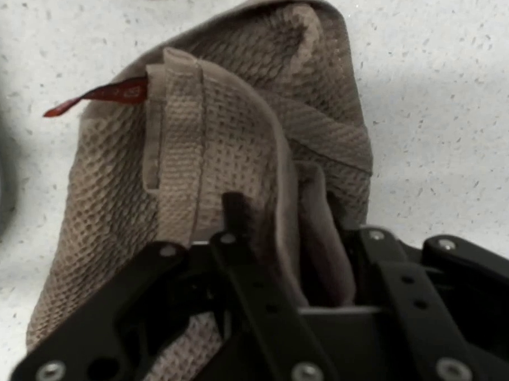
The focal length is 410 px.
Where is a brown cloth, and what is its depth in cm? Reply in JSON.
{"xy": [247, 127], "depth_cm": 15.2}
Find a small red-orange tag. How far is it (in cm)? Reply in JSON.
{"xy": [125, 92], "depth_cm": 14.6}
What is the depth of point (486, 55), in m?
0.23
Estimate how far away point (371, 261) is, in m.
0.11
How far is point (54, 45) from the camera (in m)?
0.17
